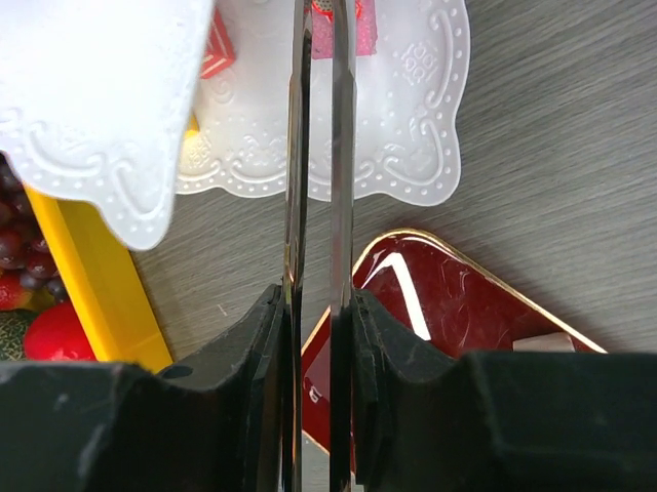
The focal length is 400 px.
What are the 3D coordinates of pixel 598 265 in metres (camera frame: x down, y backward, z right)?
(0.009, -0.197, 0.133)

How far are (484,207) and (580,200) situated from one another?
0.146ft

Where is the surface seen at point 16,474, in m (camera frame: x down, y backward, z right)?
(0.016, -0.028, -0.022)

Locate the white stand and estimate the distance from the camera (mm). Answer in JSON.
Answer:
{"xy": [410, 124], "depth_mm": 208}

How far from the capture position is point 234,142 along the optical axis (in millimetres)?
260

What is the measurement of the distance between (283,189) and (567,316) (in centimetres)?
16.9

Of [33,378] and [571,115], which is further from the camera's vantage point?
[571,115]

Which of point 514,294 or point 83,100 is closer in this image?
point 83,100

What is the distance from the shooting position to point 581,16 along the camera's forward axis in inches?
6.99

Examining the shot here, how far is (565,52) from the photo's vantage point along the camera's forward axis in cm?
18.3

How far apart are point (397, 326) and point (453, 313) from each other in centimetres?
14.1

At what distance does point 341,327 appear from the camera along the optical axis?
11.5 centimetres

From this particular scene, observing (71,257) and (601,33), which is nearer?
(601,33)

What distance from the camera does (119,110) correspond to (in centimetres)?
12.2

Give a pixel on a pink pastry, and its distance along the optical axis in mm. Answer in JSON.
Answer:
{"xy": [364, 37], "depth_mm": 197}

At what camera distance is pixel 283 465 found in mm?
115

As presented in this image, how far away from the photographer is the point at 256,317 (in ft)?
0.36

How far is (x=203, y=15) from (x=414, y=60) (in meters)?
0.13

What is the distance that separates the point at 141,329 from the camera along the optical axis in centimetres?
32.0
